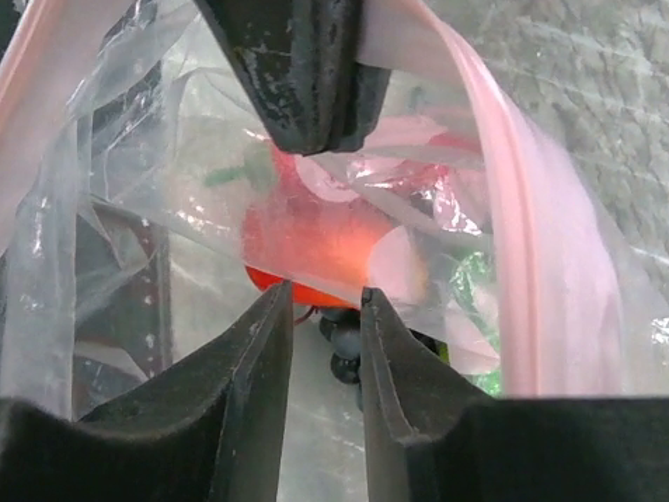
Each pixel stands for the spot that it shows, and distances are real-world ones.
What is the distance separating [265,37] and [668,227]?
0.296 m

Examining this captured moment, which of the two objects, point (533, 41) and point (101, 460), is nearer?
point (101, 460)

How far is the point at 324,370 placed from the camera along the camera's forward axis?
30.8cm

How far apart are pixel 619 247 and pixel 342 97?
0.887 feet

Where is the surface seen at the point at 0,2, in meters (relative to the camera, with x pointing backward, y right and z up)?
(-0.324, -0.180, 0.134)

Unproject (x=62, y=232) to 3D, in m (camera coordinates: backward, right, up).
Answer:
(-0.315, -0.140, 0.010)

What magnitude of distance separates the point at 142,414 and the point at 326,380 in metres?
0.238

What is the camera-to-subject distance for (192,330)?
1.021ft

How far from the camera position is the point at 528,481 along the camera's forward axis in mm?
32

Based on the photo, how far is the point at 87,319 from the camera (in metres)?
0.312

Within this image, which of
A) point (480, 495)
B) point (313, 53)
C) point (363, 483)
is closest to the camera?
point (480, 495)

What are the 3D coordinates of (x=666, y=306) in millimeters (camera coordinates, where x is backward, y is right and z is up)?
(-309, 171, -28)

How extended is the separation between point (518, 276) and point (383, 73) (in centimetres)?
3.5

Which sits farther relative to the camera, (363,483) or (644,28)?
(644,28)

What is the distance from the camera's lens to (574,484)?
32mm

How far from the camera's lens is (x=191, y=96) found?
317 mm

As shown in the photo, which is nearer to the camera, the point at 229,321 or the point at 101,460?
the point at 101,460

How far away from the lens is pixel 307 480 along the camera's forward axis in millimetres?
303

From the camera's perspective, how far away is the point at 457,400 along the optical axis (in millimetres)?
81

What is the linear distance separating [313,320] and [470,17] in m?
0.184

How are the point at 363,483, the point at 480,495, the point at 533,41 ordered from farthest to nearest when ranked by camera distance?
the point at 533,41, the point at 363,483, the point at 480,495

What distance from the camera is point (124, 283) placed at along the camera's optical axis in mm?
313
